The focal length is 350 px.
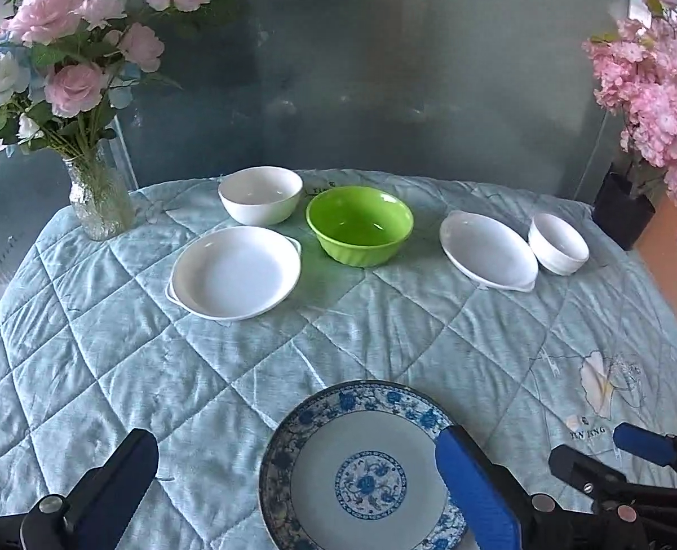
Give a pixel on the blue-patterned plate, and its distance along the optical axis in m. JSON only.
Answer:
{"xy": [358, 487], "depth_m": 0.240}

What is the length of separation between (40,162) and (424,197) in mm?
738

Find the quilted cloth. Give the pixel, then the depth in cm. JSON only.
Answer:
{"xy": [181, 367], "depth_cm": 30.2}

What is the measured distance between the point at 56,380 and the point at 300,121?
550mm

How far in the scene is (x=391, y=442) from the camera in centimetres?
26.9

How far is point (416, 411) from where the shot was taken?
0.288 meters

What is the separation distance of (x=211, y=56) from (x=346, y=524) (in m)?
0.648

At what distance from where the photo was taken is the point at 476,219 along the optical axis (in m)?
0.492

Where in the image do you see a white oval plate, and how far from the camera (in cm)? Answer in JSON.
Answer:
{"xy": [489, 251], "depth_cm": 45.7}

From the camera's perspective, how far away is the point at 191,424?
262 millimetres

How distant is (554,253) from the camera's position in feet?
1.333

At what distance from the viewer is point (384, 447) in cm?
26.6

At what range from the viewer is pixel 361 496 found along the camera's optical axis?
235mm

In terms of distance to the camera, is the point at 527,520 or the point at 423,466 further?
the point at 423,466

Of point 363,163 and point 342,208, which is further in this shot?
point 363,163

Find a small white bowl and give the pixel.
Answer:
(558,243)

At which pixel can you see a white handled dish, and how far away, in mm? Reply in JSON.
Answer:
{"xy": [235, 273], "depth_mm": 394}

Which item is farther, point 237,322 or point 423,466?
point 237,322

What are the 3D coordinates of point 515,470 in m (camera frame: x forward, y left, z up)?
(0.252, -0.171, -0.169)

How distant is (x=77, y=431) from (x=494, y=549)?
13.69 inches

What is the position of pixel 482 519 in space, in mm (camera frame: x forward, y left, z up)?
(69, -41, -61)

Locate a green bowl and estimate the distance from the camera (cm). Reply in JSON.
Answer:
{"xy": [358, 226], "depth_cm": 45.9}

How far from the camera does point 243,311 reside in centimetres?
35.6
